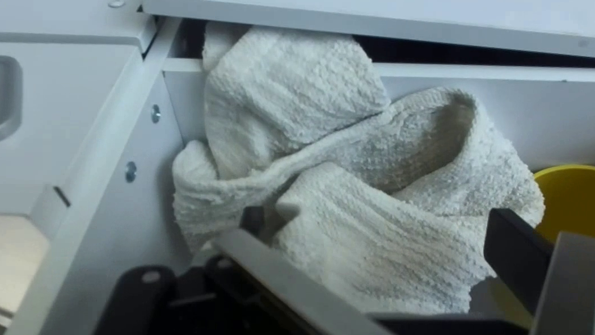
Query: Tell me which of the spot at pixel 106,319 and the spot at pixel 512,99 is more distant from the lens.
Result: spot at pixel 512,99
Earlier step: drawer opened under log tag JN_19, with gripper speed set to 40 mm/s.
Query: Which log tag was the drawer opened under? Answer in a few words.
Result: Log tag JN_19
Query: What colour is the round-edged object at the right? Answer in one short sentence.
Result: It is yellow.
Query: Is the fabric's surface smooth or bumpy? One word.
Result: Bumpy
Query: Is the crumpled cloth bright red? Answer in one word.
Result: White.
